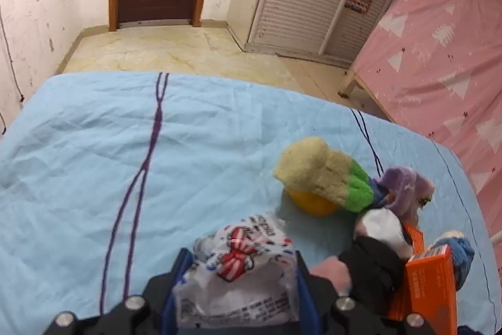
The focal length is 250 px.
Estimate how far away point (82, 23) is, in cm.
149.5
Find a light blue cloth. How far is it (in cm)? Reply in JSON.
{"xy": [31, 243], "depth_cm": 10.2}
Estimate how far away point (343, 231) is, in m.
0.16
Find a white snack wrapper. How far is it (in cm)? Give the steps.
Pixel: (241, 279)
Opposite edges: (184, 273), (296, 268)
Apparent size = sqrt((296 - 184)^2 + (273 - 268)^2) = 112 px
Physical size: about 4.6 cm
Distance = focal length * physical size / apparent size = 250 * 4.6 / 112 = 10.3 cm
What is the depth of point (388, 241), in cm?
11.8
